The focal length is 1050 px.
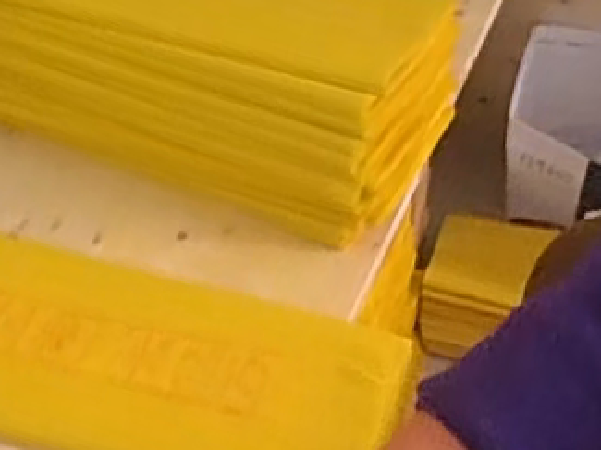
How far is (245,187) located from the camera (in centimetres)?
61.6

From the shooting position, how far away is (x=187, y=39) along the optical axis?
23.40 inches

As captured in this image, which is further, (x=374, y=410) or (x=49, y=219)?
(x=49, y=219)

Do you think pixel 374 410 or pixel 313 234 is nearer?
pixel 374 410

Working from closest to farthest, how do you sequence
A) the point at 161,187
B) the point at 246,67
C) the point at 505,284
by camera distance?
the point at 246,67 < the point at 161,187 < the point at 505,284

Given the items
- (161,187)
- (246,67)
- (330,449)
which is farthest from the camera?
(161,187)

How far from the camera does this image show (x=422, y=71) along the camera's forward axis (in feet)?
1.927

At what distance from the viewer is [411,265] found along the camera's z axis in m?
1.039

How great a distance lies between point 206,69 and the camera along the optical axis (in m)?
0.586

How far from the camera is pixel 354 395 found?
54.1 cm

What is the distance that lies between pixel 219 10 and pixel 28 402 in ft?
0.817

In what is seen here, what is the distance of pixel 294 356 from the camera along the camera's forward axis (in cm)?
55.9

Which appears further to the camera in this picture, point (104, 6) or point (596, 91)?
point (596, 91)

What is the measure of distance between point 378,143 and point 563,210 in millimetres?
581

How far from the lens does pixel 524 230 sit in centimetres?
110.6

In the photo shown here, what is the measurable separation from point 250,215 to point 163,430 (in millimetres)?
149

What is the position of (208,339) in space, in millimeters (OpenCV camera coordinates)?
(-49, 61, 565)

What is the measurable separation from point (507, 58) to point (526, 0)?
0.334 ft

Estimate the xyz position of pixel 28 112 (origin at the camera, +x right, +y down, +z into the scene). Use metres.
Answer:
(-0.173, -0.072, 0.667)

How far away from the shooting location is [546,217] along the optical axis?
112.7cm

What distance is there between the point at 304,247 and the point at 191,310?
0.082m

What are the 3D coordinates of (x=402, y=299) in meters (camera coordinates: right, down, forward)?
(0.100, 0.073, 1.037)

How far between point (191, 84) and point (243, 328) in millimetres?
141
